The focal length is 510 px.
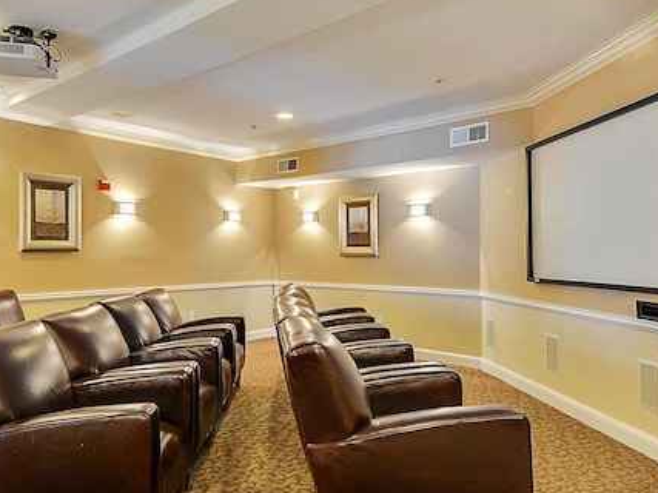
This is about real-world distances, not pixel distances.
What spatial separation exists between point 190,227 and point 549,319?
4.12 meters

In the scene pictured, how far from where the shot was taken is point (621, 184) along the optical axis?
352 centimetres

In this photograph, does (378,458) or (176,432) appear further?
(176,432)

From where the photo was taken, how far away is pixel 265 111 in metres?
5.02

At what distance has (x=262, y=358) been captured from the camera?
5893mm

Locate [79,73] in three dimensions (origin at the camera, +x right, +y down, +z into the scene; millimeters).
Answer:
(-1789, -1242, 3473)

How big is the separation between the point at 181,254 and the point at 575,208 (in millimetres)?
4297

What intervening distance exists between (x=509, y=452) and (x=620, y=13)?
2.64 metres

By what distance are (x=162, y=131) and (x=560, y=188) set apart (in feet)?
13.8

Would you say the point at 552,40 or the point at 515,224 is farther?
the point at 515,224

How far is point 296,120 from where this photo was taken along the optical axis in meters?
5.42

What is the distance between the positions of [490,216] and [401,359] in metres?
2.47

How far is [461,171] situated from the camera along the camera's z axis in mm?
5648

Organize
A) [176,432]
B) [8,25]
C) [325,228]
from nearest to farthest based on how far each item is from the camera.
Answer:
1. [176,432]
2. [8,25]
3. [325,228]

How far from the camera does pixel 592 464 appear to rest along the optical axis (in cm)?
318

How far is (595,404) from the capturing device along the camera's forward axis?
12.5 feet

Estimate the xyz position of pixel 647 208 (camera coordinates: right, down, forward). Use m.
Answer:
(1.93, -0.23, 3.30)

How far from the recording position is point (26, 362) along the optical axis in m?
2.09

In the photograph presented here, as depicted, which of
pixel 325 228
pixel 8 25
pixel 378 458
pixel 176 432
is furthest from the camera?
pixel 325 228

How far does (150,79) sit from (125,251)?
101 inches

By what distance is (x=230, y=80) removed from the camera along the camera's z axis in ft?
13.4

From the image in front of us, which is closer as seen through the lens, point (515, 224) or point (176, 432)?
point (176, 432)

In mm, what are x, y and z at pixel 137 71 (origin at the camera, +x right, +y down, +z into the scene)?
(-1334, -1218, 3415)
